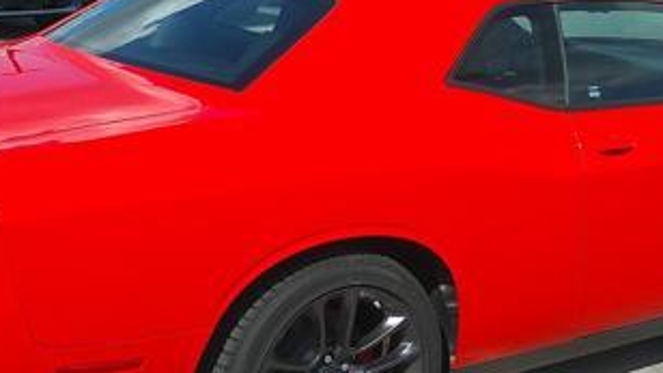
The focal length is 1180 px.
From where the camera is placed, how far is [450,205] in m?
3.34

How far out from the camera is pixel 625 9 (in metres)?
3.99

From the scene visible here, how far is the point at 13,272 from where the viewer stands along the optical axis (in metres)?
2.71

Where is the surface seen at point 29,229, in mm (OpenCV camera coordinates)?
(-685, 98, 2708)

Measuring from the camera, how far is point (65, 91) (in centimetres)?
339

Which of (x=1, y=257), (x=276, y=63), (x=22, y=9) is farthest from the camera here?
(x=22, y=9)

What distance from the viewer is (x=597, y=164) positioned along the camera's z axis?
11.9 ft

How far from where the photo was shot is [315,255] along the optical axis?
10.4 feet

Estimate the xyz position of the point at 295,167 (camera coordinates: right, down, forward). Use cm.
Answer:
(-9, -5, 305)

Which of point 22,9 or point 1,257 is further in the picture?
point 22,9

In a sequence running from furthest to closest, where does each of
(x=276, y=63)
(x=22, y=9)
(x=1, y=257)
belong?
(x=22, y=9), (x=276, y=63), (x=1, y=257)

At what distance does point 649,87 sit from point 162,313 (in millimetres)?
1928

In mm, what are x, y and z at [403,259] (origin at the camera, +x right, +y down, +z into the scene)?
(208, 211, 3401)

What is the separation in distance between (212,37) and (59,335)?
1240 millimetres

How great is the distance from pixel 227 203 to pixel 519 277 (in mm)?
1064

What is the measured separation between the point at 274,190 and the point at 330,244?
0.27m

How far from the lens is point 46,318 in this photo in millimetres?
2763

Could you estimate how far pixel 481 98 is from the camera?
137 inches

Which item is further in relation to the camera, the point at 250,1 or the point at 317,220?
the point at 250,1

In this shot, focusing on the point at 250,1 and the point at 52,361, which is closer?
the point at 52,361

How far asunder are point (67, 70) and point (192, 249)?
1.09 m

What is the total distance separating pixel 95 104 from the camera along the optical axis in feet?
10.6

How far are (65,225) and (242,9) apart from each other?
1271 mm
